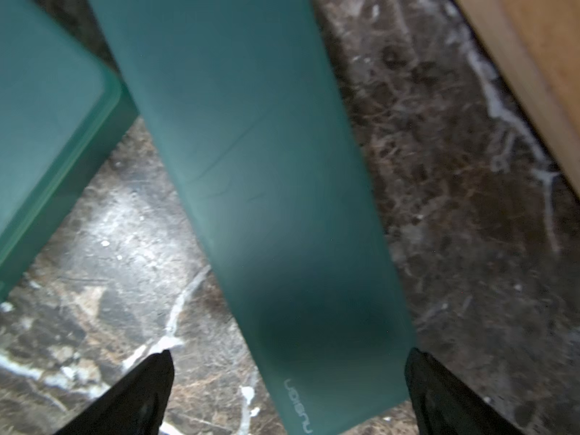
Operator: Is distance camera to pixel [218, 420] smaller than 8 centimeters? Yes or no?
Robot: No.
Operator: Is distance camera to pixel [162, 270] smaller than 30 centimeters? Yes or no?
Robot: Yes.
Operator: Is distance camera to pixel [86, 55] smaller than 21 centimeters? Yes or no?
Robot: Yes.
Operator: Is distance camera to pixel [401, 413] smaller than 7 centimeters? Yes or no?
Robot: No.
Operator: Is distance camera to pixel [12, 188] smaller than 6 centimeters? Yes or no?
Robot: No.
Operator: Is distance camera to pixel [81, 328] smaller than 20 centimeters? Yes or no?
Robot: Yes.
